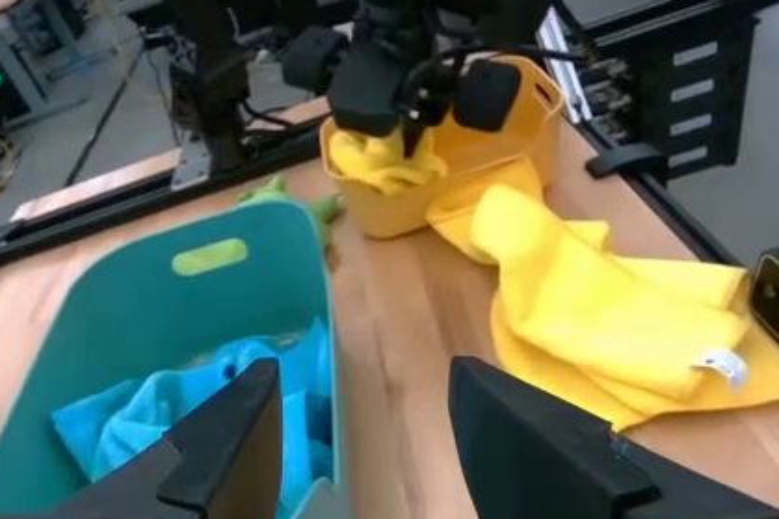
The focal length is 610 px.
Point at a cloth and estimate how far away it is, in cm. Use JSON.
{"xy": [629, 332], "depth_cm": 35.6}
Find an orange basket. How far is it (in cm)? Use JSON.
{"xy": [389, 216], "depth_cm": 53.4}
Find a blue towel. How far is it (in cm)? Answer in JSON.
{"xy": [112, 423], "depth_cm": 35.3}
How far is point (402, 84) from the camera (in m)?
0.408
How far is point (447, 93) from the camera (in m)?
0.433
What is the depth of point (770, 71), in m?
2.117
